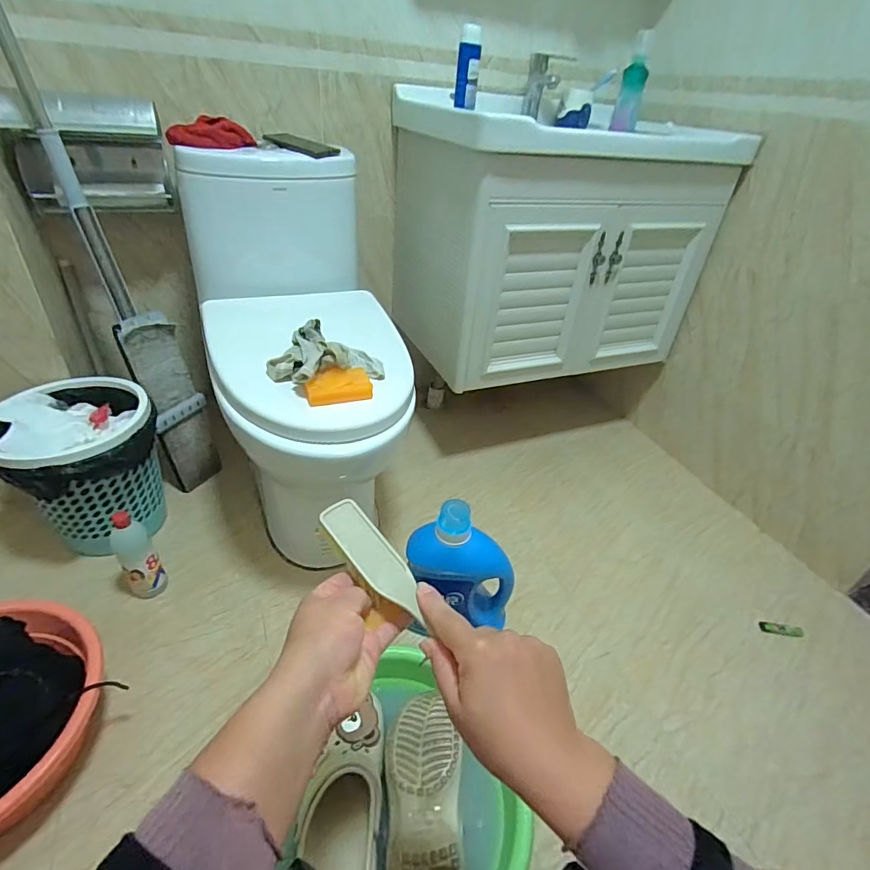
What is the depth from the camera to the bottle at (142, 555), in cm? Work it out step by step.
Edge pixels: (116, 512), (153, 597)
Real span across the line of sight: about 17.2 cm
Span in pixels = sqrt((153 - 116)^2 + (597 - 512)^2) = 93 px
Focal length: about 490 px
Depth = focal length * real span / span in pixels = 490 * 17.2 / 93 = 90.6 cm
